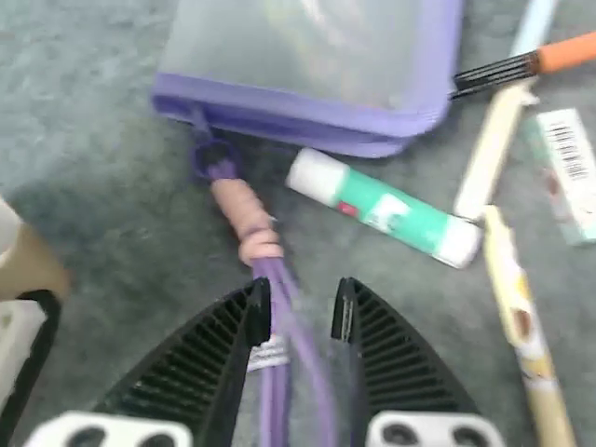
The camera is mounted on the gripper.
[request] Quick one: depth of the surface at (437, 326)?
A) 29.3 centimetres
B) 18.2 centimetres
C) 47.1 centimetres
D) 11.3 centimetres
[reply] B
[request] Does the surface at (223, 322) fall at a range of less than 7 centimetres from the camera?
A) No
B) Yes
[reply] A
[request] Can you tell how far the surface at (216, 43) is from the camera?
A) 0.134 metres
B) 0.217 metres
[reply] B
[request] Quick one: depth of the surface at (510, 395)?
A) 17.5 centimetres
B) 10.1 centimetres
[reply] A
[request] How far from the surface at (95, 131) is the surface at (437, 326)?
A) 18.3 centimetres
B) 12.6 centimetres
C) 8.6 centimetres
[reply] A
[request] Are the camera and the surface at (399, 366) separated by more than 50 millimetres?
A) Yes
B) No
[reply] A
